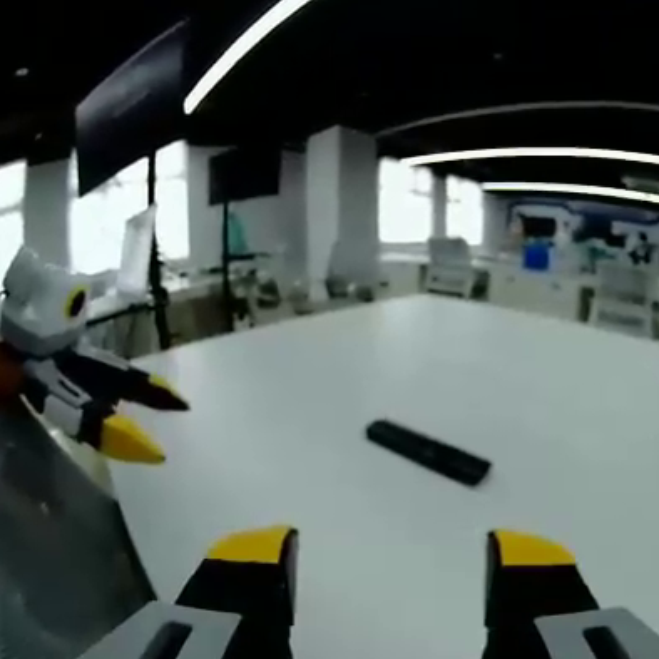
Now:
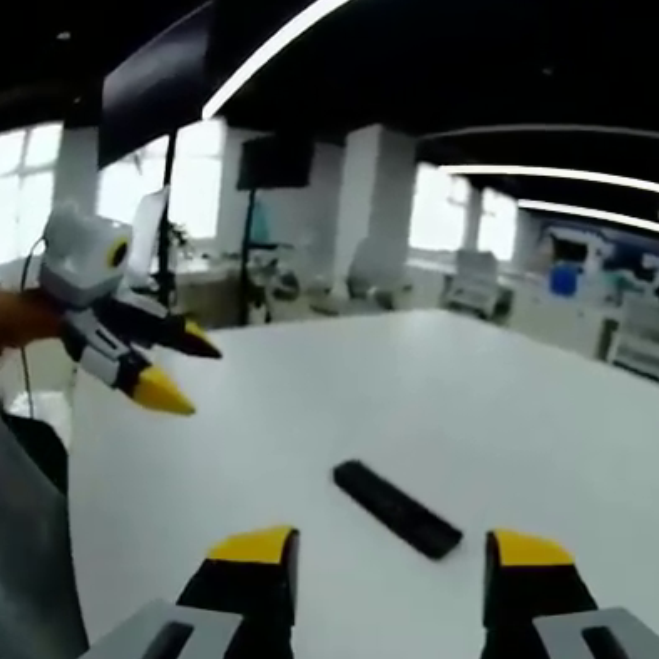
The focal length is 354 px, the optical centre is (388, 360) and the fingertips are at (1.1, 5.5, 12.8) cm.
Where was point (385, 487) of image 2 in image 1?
[415, 438]
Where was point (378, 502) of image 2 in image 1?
[411, 449]
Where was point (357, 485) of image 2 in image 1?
[389, 438]
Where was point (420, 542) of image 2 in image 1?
[452, 471]
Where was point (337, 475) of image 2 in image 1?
[368, 433]
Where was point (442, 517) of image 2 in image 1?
[470, 454]
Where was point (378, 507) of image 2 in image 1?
[411, 452]
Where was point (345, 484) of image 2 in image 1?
[378, 438]
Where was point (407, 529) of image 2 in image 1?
[438, 464]
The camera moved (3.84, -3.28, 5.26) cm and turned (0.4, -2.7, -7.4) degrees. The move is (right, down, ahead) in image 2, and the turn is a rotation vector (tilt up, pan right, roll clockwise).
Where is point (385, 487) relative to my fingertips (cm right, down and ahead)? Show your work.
Match in image 1: (415, 438)
Lens distortion: too large to triangulate
Estimated depth: about 33.7 cm
Right of the camera: about -0.3 cm
Down from the camera: about 12.7 cm
Offset = (right, down, depth) - fingertips = (-0.3, 12.7, 33.7) - (1.1, 5.5, 12.8) = (-1.4, 7.2, 20.9) cm
Between the fingers? no
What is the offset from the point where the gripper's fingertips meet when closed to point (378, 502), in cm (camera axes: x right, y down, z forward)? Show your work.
Match in image 1: (411, 449)
Lens distortion: too large to triangulate
Estimated depth: about 31.7 cm
Right of the camera: about -0.9 cm
Down from the camera: about 13.5 cm
Offset = (right, down, depth) - fingertips = (-0.9, 13.5, 31.7) - (1.1, 5.5, 12.8) = (-2.0, 8.0, 18.9) cm
Between the fingers? no
